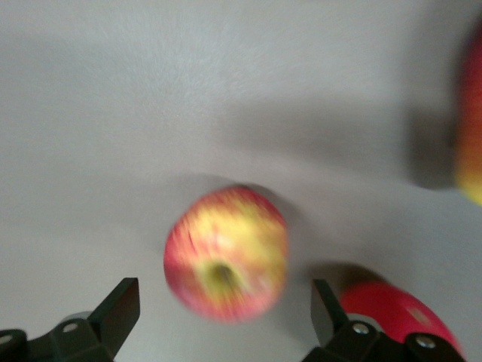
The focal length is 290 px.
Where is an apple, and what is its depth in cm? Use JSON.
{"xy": [226, 254], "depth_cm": 14.4}
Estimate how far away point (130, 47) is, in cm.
18.4
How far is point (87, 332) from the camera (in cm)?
10.2
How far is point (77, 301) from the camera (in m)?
0.252
